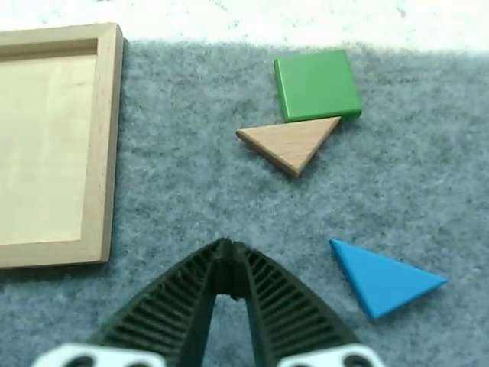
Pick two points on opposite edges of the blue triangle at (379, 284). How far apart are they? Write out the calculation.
Real size ≈ 2.4 cm
Endpoints: (368, 315), (388, 259)
Apparent size = √((388 - 368)² + (315 - 259)²) = 59 px
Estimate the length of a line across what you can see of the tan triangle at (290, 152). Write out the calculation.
Real size ≈ 2.4 cm
Endpoints: (287, 123), (294, 176)
Apparent size = √((294 - 287)² + (176 - 123)²) = 53 px
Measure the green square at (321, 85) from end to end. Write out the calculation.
Real size ≈ 3.5 cm
Endpoints: (279, 91), (354, 82)
Apparent size = √((354 - 279)² + (91 - 82)²) = 76 px
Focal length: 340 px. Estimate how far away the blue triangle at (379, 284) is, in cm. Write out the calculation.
Distance = focal length · real size / apparent size = 340 · 2.4 / 59 = 13.8 cm
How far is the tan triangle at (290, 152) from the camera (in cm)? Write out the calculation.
Distance = focal length · real size / apparent size = 340 · 2.4 / 53 = 15.4 cm
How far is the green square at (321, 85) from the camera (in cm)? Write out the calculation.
Distance = focal length · real size / apparent size = 340 · 3.5 / 76 = 15.7 cm
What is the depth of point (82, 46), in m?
0.179
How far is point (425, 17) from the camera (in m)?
0.182
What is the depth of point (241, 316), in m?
0.142
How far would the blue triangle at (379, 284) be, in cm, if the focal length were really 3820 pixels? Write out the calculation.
Distance = focal length · real size / apparent size = 3820 · 2.4 / 59 = 155.4 cm
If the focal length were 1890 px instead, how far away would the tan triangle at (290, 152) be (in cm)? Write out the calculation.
Distance = focal length · real size / apparent size = 1890 · 2.4 / 53 = 85.6 cm
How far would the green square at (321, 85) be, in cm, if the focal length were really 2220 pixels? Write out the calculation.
Distance = focal length · real size / apparent size = 2220 · 3.5 / 76 = 102.2 cm
